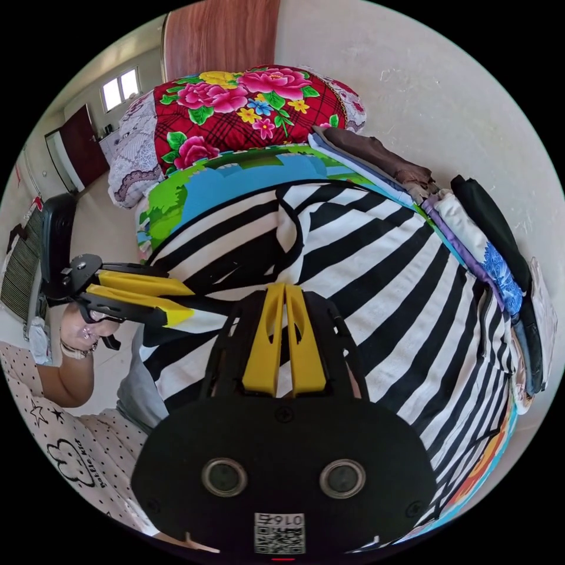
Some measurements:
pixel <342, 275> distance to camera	27 centimetres.
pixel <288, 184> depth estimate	38 centimetres.
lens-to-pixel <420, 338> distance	23 centimetres.
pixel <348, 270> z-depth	28 centimetres.
